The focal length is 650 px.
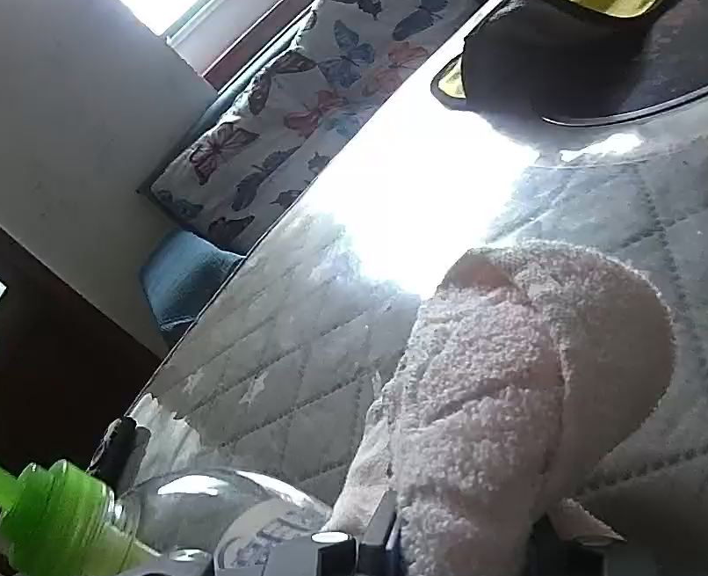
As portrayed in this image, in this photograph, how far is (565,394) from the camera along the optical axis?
100 millimetres

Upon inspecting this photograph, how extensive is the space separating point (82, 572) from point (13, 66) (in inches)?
81.17

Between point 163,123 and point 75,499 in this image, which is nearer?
point 75,499

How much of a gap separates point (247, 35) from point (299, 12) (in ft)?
0.784

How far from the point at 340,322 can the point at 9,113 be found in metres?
1.856

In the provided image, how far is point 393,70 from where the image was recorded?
188.6cm

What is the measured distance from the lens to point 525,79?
426 millimetres

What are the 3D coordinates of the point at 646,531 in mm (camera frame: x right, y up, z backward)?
(83, -69, -164)

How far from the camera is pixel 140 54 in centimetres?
192.2

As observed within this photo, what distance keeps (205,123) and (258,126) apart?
226mm

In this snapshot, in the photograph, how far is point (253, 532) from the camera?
15.2 cm

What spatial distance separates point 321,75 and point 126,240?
78.2 centimetres

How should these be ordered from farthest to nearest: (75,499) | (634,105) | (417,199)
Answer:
1. (417,199)
2. (634,105)
3. (75,499)

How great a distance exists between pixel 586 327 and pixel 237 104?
6.188ft

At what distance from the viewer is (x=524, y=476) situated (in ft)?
0.314

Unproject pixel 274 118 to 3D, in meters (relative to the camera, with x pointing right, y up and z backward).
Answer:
(-0.238, 0.490, -1.847)

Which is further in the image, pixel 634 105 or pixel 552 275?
pixel 634 105

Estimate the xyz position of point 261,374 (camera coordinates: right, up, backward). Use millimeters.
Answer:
(-61, -55, -425)

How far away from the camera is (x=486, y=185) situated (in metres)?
0.376

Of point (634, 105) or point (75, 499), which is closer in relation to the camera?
point (75, 499)

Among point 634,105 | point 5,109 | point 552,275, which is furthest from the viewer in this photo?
point 5,109

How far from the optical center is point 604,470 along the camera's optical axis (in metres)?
0.189

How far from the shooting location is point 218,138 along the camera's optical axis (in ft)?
6.023
